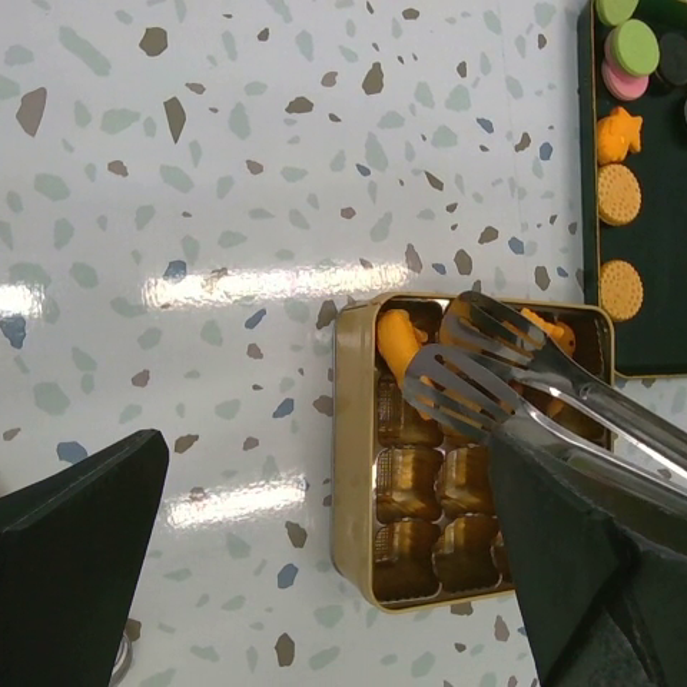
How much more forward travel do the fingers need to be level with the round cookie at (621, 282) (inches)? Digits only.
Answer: 9.6
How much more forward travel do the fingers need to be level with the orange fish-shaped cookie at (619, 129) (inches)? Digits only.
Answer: 13.1
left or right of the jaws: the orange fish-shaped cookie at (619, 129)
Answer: right
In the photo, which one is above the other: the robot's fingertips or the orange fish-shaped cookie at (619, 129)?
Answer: the orange fish-shaped cookie at (619, 129)
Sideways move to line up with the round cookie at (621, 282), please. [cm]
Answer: 21.7 to the right
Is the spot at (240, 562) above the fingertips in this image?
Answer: no
